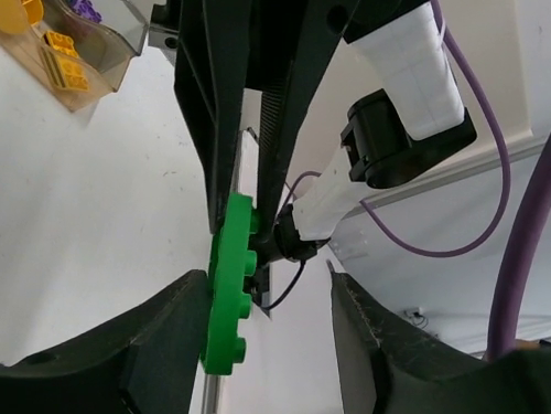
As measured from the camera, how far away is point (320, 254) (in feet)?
3.798

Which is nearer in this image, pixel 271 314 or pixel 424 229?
pixel 271 314

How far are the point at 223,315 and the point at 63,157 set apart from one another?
1.253 ft

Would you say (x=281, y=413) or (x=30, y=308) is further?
(x=281, y=413)

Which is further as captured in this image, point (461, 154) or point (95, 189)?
point (461, 154)

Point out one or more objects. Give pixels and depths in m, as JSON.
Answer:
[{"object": "grey bin", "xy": [115, 19], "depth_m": 0.625}, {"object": "orange bin", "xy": [58, 57], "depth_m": 0.468}]

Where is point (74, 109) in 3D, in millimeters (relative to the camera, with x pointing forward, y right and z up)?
(491, -224, 108)

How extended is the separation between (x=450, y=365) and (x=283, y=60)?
0.122 meters

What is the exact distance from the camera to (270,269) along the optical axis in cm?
82.6

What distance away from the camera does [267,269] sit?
815 millimetres

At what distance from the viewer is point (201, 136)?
0.182m

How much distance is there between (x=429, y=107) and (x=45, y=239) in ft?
1.225

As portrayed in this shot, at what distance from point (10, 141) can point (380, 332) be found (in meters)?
0.424

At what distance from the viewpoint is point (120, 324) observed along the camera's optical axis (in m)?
0.094

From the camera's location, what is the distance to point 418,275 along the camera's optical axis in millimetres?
1513

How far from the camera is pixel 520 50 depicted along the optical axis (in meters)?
0.830

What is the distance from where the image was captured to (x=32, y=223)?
396mm

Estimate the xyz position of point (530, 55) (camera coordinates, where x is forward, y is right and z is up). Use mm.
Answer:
(840, 495, 292)
